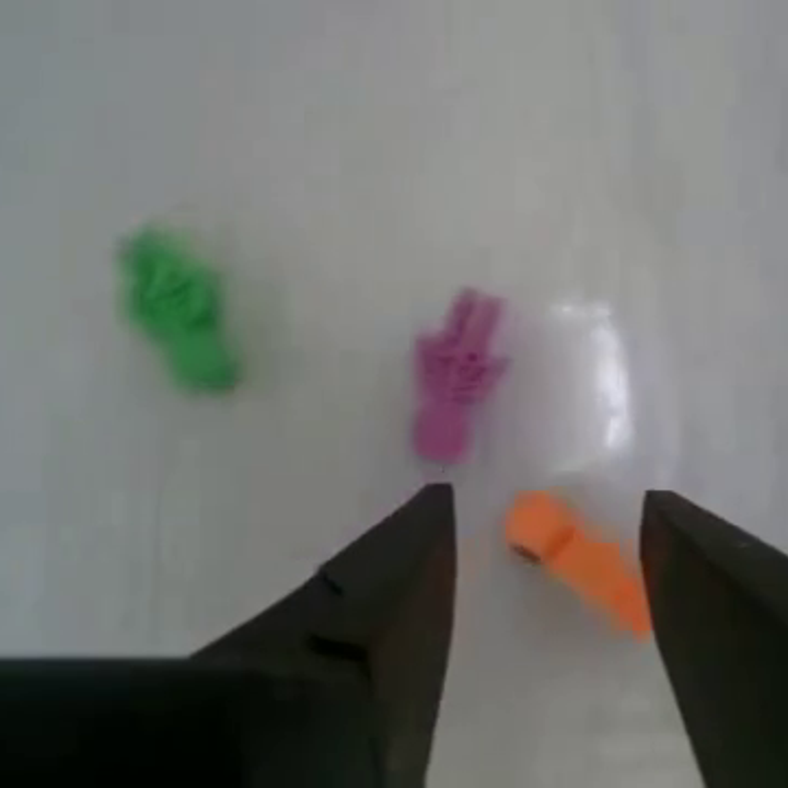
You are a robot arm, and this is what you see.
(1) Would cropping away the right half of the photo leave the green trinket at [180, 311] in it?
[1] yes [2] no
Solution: 1
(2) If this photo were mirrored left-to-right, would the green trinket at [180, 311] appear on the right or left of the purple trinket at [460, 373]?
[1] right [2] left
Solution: 1
